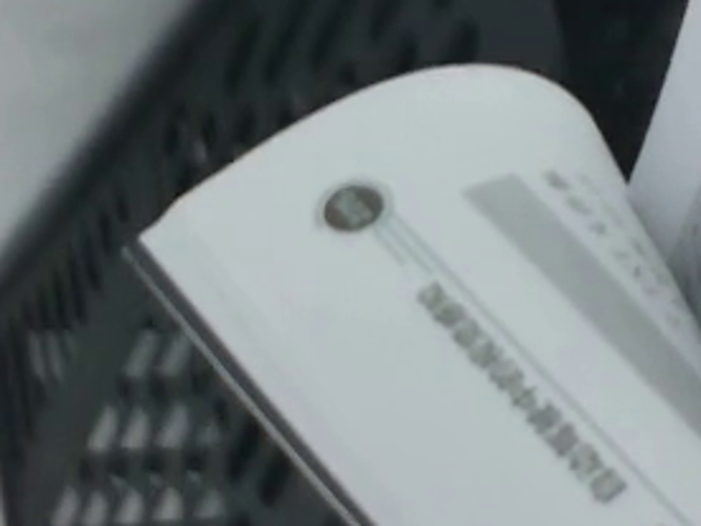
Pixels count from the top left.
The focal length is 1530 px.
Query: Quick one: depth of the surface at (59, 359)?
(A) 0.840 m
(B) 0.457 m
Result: (B)
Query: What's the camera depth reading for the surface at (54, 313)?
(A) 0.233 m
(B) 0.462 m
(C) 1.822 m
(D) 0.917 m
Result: (B)
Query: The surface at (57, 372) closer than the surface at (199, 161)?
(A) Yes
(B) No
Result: (B)
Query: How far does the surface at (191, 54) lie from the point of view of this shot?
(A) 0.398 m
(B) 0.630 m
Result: (A)
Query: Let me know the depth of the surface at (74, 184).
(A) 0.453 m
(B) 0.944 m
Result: (A)
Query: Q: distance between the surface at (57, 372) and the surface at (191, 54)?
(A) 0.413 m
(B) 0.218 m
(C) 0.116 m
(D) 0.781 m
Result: (C)
